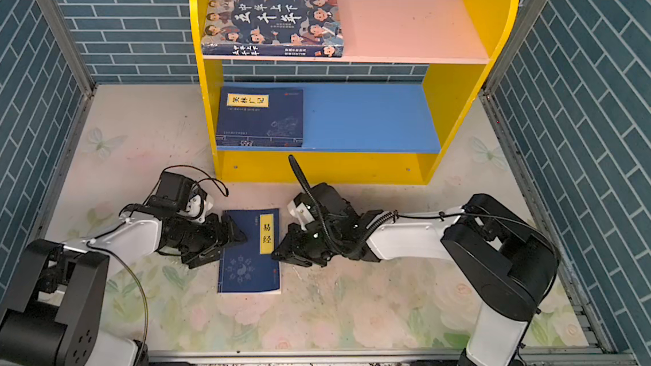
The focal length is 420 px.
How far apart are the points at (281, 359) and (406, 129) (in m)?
0.541
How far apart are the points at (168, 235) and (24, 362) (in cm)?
28.1
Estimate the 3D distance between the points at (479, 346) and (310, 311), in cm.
31.9
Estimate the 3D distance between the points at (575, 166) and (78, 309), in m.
0.995
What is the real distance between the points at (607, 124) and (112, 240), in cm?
92.9
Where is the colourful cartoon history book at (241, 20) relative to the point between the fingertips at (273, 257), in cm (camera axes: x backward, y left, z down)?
15.9, 5.6, -46.3
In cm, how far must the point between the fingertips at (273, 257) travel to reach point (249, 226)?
9.6
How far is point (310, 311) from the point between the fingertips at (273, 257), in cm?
12.7
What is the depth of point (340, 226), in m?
0.745
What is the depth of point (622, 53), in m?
0.804
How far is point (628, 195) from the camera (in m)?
0.784
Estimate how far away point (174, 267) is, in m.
0.896
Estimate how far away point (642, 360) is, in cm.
76.0
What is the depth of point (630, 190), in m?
0.781
